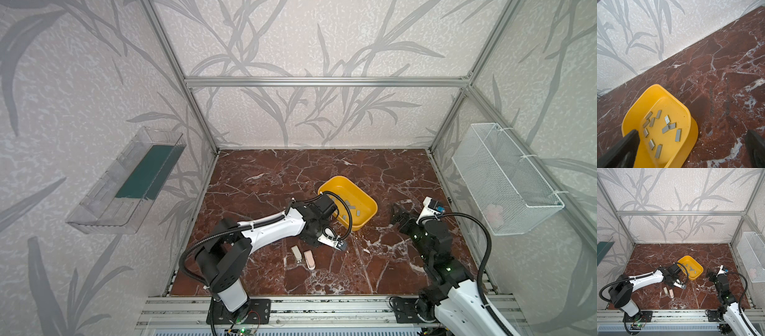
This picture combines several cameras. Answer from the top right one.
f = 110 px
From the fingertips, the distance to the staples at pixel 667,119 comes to 265 mm.
